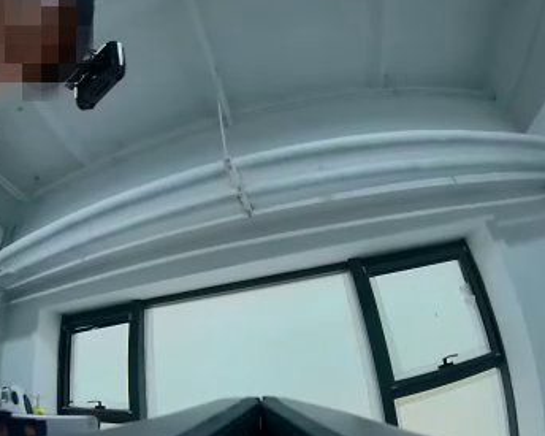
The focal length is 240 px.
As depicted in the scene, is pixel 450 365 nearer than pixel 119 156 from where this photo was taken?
Yes

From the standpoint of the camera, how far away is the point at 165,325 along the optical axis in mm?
1584

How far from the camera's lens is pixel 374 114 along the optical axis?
1.895m

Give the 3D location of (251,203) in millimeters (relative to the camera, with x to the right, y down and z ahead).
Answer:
(-114, -78, 1304)

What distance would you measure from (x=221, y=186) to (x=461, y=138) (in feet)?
4.151

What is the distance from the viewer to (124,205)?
113.1 cm

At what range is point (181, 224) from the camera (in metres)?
1.325

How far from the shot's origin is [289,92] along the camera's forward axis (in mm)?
2065

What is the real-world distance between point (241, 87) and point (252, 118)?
26.8cm

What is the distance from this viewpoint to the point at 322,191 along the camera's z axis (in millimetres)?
1302

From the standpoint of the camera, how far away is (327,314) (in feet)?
4.888

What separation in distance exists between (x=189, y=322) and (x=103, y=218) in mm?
944

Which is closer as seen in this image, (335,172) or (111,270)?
(335,172)

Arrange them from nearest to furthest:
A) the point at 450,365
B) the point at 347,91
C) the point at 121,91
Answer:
the point at 450,365 < the point at 121,91 < the point at 347,91

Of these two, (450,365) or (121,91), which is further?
(121,91)

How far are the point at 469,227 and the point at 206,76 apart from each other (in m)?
2.250

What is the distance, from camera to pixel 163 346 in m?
1.490

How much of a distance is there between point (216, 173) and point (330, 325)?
1.165m

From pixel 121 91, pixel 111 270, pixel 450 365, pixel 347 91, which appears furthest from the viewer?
pixel 347 91

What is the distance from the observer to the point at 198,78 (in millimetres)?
1860

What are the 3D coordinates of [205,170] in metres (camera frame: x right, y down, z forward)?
(-0.312, -0.230, 1.127)

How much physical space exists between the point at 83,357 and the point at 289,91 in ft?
9.514

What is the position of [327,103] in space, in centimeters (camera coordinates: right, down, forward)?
(46.2, -99.5, 205.1)
